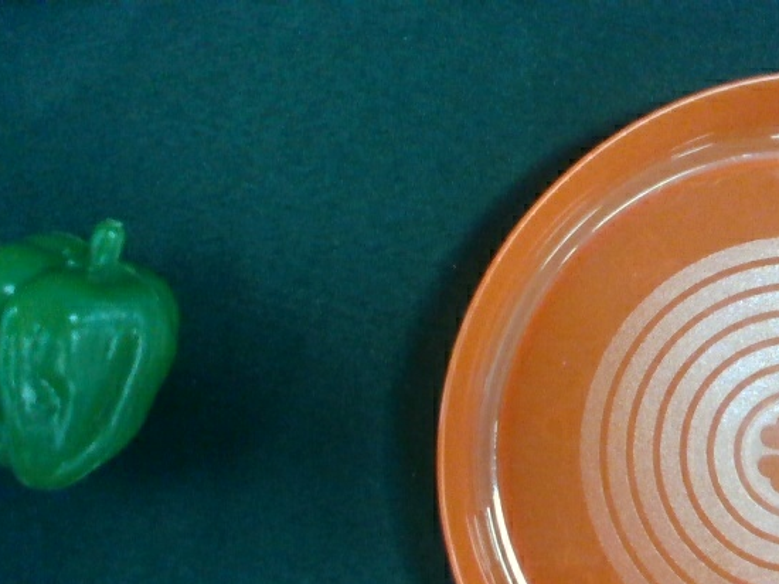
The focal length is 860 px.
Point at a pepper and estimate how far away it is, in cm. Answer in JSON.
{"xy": [77, 362], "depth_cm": 18.8}
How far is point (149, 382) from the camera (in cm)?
20.0
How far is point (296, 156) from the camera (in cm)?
22.9
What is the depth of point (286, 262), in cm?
22.9
